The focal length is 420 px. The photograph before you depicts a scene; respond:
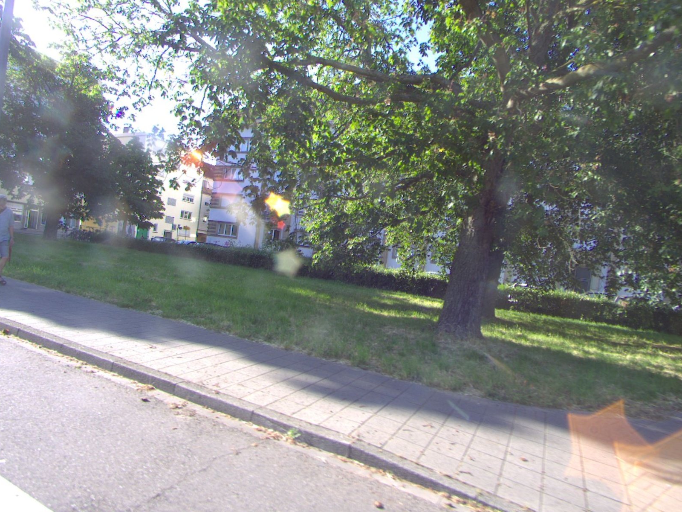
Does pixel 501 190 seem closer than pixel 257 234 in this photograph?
Yes

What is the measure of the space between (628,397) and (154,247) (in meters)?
30.6

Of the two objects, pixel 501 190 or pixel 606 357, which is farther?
pixel 606 357

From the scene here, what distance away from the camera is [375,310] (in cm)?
1313

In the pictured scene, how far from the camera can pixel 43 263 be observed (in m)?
12.7

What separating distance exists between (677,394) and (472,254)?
3.84 metres

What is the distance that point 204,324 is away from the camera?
7.17 metres

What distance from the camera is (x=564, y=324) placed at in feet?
55.9

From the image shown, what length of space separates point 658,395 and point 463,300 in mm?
3418

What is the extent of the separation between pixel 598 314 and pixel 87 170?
27.5m

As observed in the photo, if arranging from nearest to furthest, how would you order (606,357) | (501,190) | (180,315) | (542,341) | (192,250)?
(501,190), (180,315), (606,357), (542,341), (192,250)

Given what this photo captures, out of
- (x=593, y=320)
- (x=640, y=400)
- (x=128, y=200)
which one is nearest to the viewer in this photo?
(x=640, y=400)

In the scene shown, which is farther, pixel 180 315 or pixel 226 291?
pixel 226 291

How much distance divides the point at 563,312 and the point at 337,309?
1309cm

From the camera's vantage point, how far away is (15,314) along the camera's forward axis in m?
6.37

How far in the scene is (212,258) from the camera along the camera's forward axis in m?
28.2

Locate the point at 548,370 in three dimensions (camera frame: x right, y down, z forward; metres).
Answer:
(3.40, 1.81, 6.88)

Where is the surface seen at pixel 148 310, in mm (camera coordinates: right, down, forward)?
(-3652, 1001, 7943)

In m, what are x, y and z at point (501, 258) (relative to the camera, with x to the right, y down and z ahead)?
(5.60, 0.10, 14.70)

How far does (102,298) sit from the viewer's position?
27.7 feet

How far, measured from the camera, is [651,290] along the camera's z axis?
33.0 feet

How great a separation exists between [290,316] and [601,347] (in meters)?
7.92

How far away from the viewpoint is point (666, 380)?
23.1 feet
